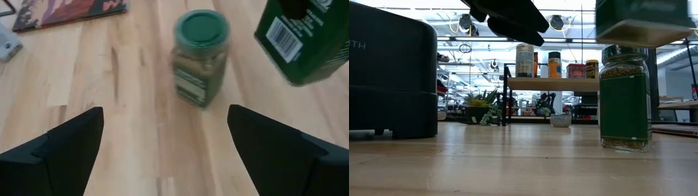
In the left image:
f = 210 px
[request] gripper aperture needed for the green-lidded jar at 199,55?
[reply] I'd say 5.0 cm.
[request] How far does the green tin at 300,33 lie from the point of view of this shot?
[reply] The camera is 12.6 cm from the green tin at 300,33.
